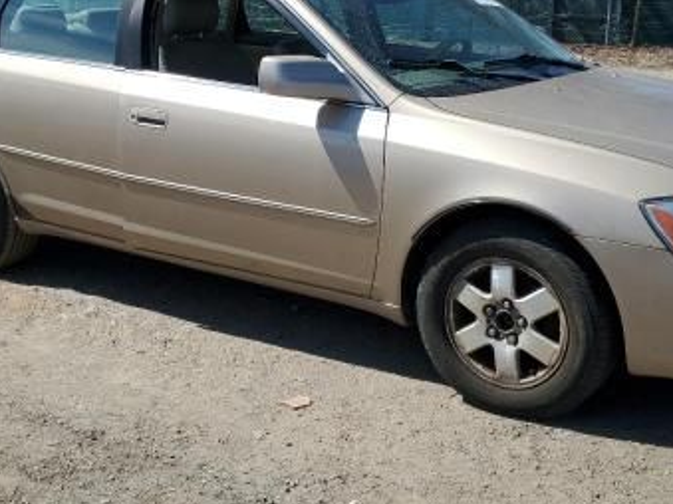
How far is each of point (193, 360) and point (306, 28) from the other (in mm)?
1421

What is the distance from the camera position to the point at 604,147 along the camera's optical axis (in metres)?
3.56

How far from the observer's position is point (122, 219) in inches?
186

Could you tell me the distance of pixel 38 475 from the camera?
349 centimetres

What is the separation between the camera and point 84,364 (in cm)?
440

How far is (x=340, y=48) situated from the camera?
4102 mm

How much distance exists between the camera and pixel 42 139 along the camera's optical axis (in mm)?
4892

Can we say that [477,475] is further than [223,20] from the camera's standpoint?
No

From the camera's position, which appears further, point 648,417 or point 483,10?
point 483,10

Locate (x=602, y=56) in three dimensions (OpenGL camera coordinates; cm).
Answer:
(528, 388, -2077)

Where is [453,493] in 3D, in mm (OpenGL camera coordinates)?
(368, -752, -3372)

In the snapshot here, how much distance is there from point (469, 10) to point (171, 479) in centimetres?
256

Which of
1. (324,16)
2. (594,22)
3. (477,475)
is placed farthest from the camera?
(594,22)

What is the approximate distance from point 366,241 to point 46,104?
1.77 m

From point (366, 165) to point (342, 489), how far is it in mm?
1185

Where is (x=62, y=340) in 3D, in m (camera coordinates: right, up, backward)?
(-1.17, -0.37, -4.65)

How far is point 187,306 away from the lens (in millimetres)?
5041

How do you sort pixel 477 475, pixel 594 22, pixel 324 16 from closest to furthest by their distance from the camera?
pixel 477 475
pixel 324 16
pixel 594 22

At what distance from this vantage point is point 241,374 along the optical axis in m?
4.28

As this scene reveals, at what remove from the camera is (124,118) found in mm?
4583

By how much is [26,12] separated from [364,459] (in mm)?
2889

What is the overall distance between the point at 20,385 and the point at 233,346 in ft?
2.84
